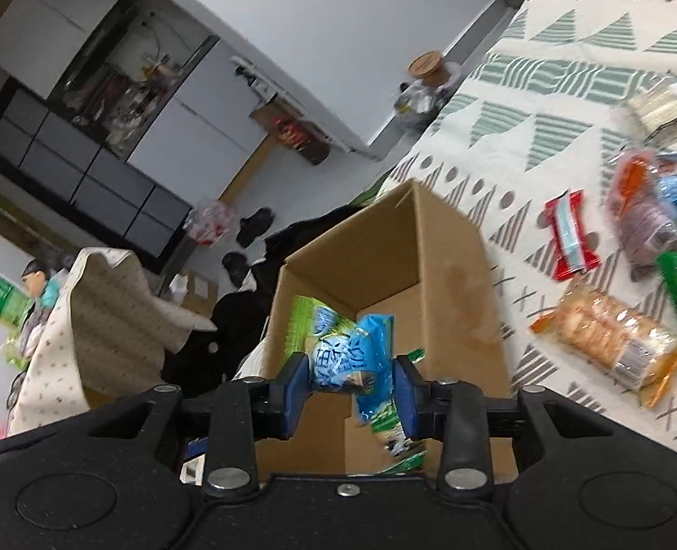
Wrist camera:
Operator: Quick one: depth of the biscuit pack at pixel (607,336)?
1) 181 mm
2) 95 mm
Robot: 1
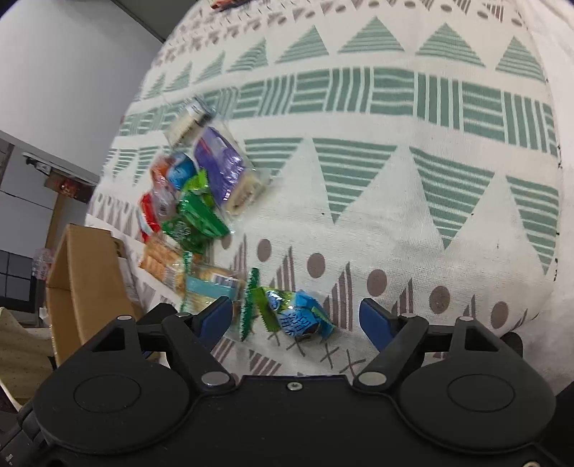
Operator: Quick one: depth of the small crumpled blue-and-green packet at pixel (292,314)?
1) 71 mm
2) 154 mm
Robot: 2
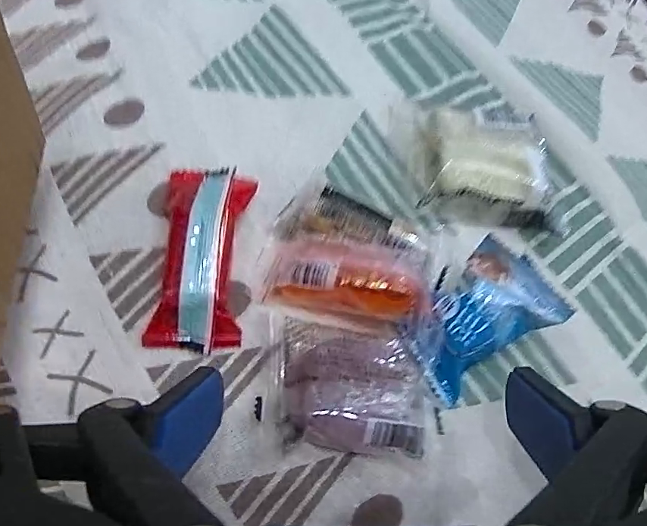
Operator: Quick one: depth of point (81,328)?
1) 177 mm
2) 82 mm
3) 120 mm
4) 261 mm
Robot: 1
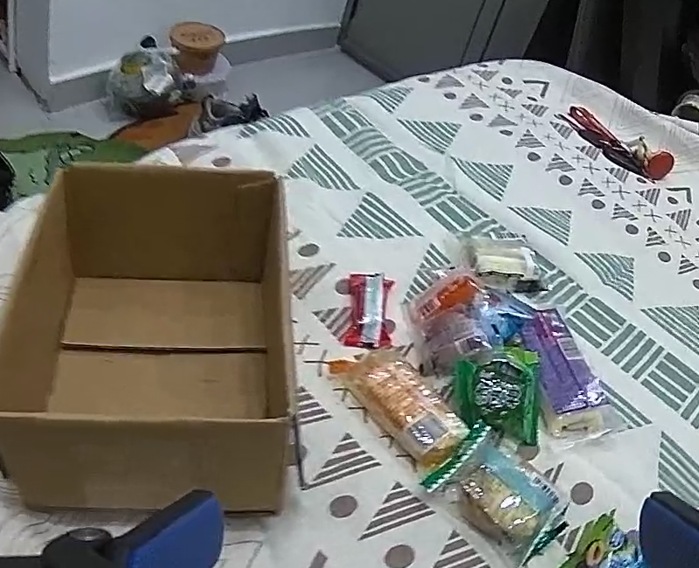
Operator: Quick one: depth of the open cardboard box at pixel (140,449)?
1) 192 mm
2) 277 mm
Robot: 2
